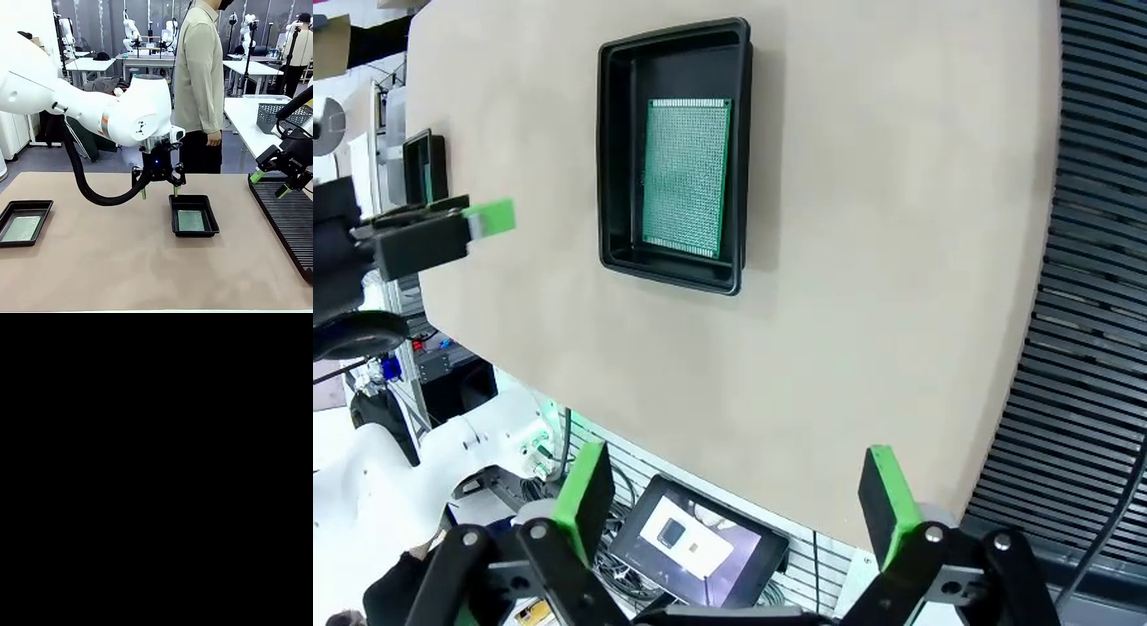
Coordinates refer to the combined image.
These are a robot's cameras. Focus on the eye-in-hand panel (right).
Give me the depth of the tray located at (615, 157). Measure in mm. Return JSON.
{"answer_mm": 357}
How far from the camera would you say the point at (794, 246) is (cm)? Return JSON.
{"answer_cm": 31.7}
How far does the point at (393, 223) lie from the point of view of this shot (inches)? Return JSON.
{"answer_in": 9.2}
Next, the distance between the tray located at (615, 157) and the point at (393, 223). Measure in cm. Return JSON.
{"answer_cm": 18.6}
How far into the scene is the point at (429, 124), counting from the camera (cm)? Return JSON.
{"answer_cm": 58.7}
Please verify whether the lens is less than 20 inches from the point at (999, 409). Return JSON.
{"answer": true}
